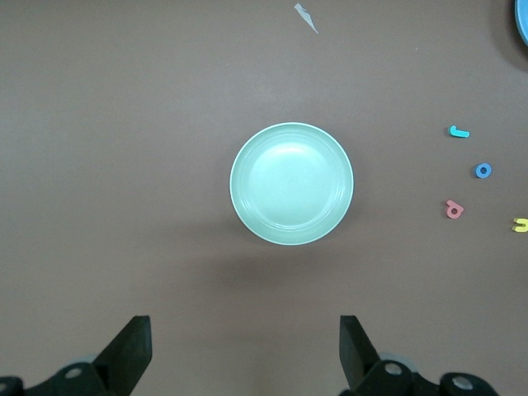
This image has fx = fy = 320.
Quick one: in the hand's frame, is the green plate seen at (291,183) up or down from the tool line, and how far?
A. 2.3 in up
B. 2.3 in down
A. 2.3 in up
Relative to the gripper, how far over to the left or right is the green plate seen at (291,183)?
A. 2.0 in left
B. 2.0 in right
B. 2.0 in right
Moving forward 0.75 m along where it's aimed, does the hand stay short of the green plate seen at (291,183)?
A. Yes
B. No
B. No
